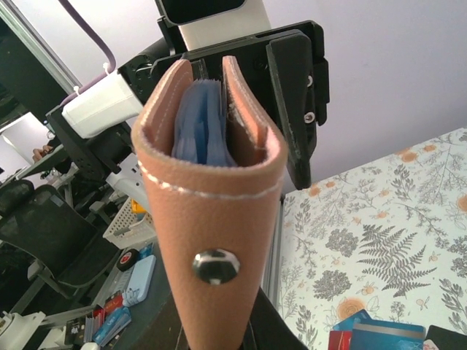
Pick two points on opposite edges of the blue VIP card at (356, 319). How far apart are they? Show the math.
Real size: about 4.9 cm
Edge pixels: (337, 330), (367, 313)
Apparent size = sqrt((367 - 337)^2 + (330 - 313)^2) = 34 px
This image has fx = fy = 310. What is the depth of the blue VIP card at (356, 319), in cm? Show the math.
Depth = focal length * real size / apparent size = 310 * 4.9 / 34 = 44.7 cm
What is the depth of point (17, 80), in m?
0.864
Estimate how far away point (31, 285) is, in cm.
301.3
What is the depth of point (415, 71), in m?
0.605
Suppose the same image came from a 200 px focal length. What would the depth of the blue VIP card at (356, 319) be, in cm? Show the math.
Depth = focal length * real size / apparent size = 200 * 4.9 / 34 = 28.8 cm
